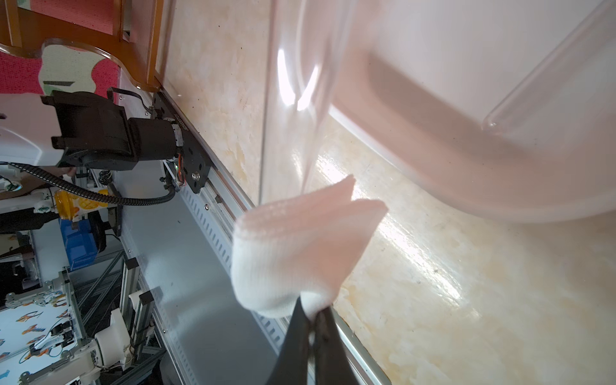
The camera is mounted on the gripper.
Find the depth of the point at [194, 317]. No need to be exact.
Approximately 45 cm.
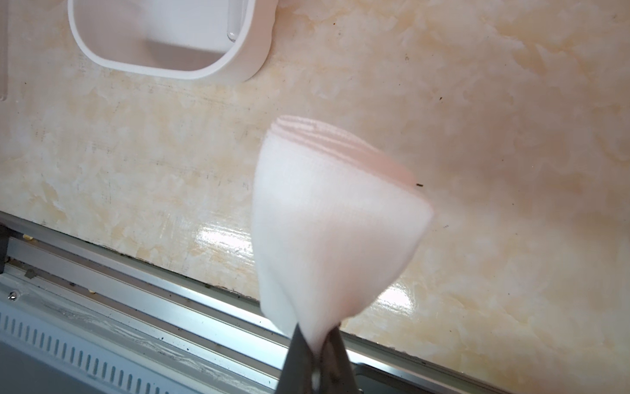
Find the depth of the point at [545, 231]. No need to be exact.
Approximately 22 cm.
